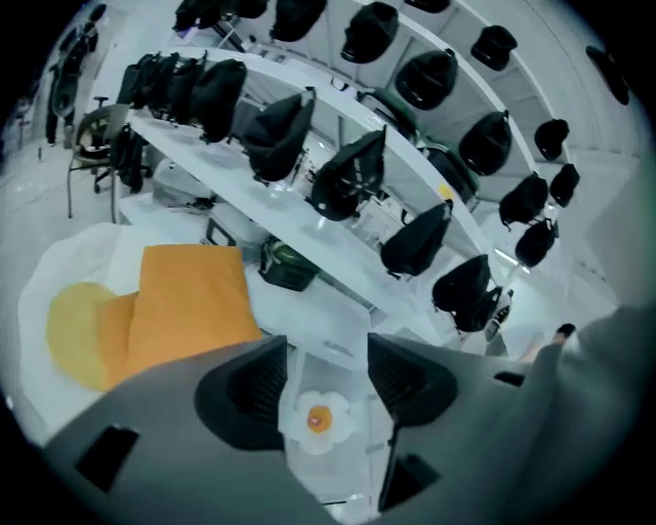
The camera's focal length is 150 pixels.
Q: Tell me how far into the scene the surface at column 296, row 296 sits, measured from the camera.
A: The estimated depth of the surface at column 296, row 296 from the camera is 89.2 centimetres.
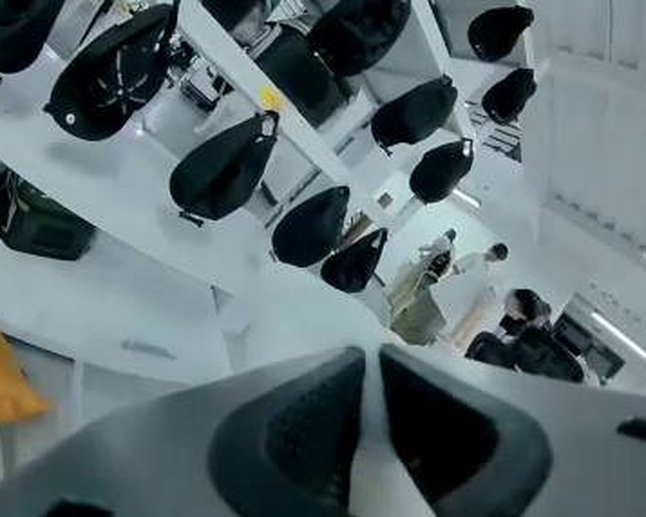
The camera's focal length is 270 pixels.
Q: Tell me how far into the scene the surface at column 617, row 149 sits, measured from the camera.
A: The estimated depth of the surface at column 617, row 149 from the camera is 133.5 centimetres.
